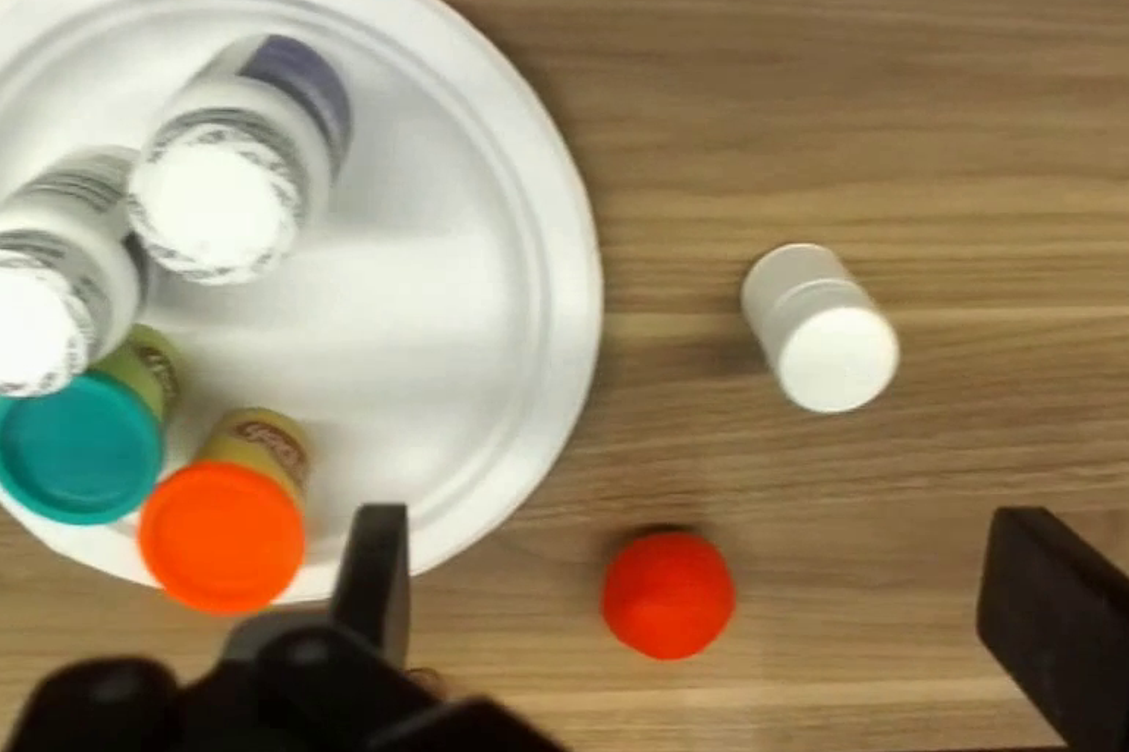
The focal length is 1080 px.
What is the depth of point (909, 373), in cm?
36.0
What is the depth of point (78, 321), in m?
0.259
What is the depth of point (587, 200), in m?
0.333
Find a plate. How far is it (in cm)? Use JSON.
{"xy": [411, 339], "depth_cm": 35.3}
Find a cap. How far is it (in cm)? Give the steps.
Position in the image: (664, 584)
Edge pixels: (603, 595), (733, 595)
Size in the image = 733 - 603 = 130 px
Real size: about 4.4 cm
Distance from the camera = focal length * real size / size in the image = 1080 * 4.4 / 130 = 36.6 cm
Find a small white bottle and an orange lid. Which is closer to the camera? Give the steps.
Small white bottle: at (248, 148), depth: about 24.0 cm
Orange lid: at (222, 522), depth: about 32.4 cm
Compare the depths: 24.0 < 32.4
Closer: small white bottle
